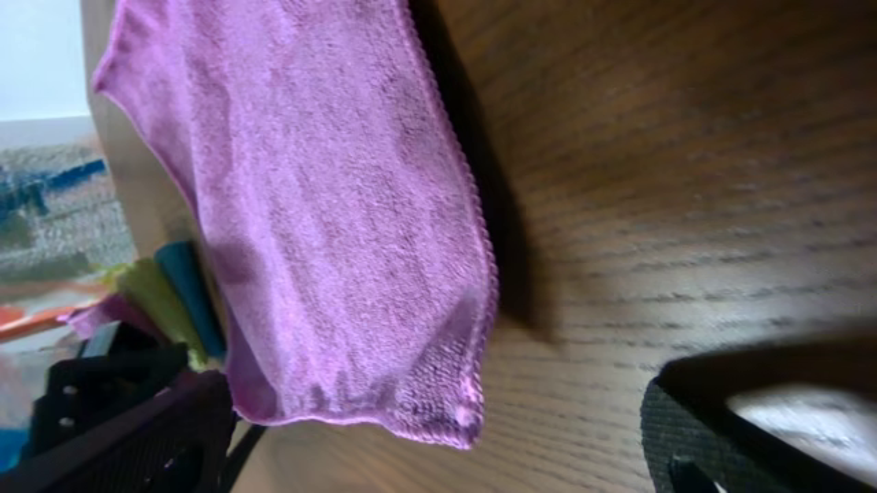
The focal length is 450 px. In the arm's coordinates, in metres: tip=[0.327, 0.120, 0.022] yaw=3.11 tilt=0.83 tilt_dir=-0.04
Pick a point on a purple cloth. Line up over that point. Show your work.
Purple cloth: pixel (276, 93)
Where the gripper would land: (474, 380)
Offset right in the image ≈ -0.140 m
Offset up in the image ≈ 0.052 m
Image right, in the arm's axes = (cos(yaw), sin(yaw)) = (cos(3.11), sin(3.11)) = (-1.000, 0.032)
Image up, in the arm's axes = (-sin(yaw), cos(yaw)) = (-0.032, -1.000)
Move = offset right × image right + offset up × image up = -0.140 × (-1.000, 0.032) + 0.052 × (-0.032, -1.000) = (0.138, -0.056) m
Target = tip + move = (0.327, 0.120) + (0.138, -0.056) = (0.465, 0.064) m
Distance to move = √(0.138² + (-0.056)²) = 0.149 m
Already lined up (within 0.02 m)? 0.149 ≥ 0.02, so no
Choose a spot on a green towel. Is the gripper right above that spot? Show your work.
Green towel: pixel (147, 292)
Where the gripper would land: (474, 380)
Offset right in the image ≈ -0.380 m
Offset up in the image ≈ -0.135 m (as if seen from straight overhead; perspective puts the point's pixel above the landing spot)
Image right, in the arm's axes = (cos(yaw), sin(yaw)) = (cos(3.11), sin(3.11)) = (-1.000, 0.032)
Image up, in the arm's axes = (-sin(yaw), cos(yaw)) = (-0.032, -1.000)
Move = offset right × image right + offset up × image up = -0.380 × (-1.000, 0.032) + (-0.135) × (-0.032, -1.000) = (0.384, 0.123) m
Target = tip + move = (0.327, 0.120) + (0.384, 0.123) = (0.711, 0.243) m
Distance to move = √(0.384² + 0.123²) = 0.403 m
Lined up (within 0.02 m)? 0.403 ≥ 0.02, so no
